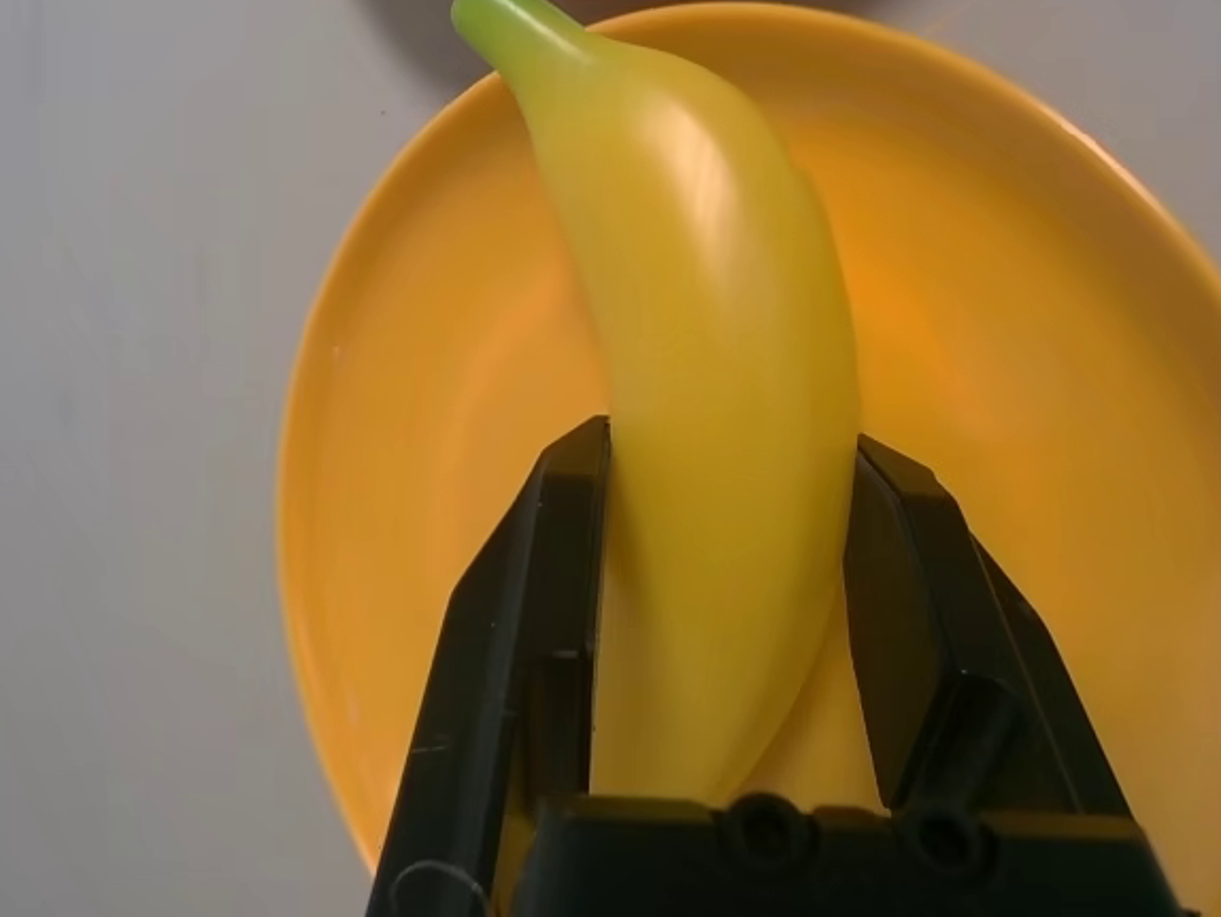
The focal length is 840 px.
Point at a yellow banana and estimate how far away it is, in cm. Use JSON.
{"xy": [698, 235], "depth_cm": 10.0}
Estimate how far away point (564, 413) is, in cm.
16.0
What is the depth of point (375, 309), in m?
0.169
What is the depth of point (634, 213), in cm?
10.4
